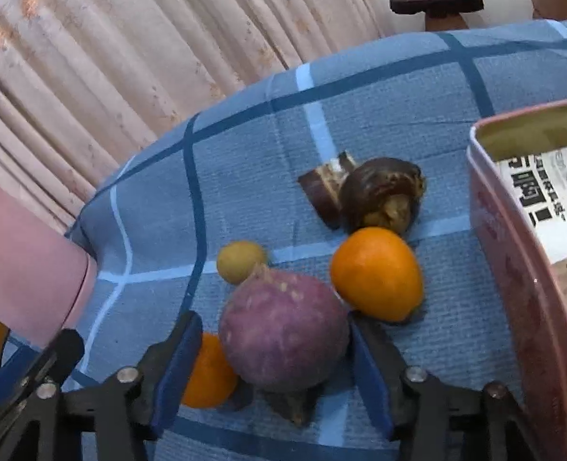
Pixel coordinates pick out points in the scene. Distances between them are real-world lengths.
[request] Distance, the spot at (194, 167) to the spot at (382, 153)?
[reply] 138 millimeters
[request] Distance, the spot at (204, 460) to the spot at (407, 236)?
[reply] 150 millimeters
[request] Distance, the spot at (44, 126) to the spot at (352, 55)?
[reply] 899 millimeters
[request] What is the depth value of the spot at (407, 236)?
[reply] 138 millimeters
[request] What's nearer the camera in this picture, the spot at (44, 126) or the spot at (194, 167)?
[reply] the spot at (194, 167)
